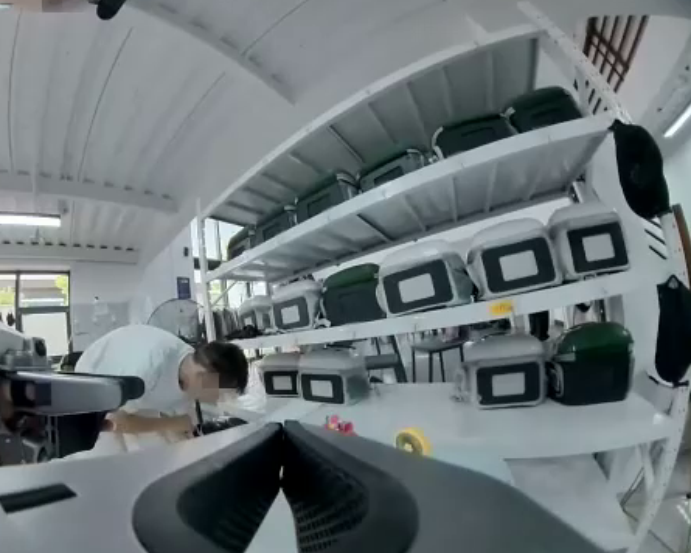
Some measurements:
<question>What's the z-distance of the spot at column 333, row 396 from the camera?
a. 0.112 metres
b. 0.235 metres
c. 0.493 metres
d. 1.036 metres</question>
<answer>d</answer>
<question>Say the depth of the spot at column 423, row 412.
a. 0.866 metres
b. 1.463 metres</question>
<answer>a</answer>
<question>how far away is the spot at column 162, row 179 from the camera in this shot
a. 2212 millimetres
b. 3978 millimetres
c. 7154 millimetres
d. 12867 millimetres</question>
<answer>a</answer>
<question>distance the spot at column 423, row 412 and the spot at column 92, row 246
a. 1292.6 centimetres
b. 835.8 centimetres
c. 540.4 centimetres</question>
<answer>c</answer>
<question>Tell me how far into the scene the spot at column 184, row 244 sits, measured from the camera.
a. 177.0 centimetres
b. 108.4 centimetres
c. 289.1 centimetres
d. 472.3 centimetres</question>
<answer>d</answer>
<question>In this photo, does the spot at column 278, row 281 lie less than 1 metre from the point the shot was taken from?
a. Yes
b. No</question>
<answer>b</answer>
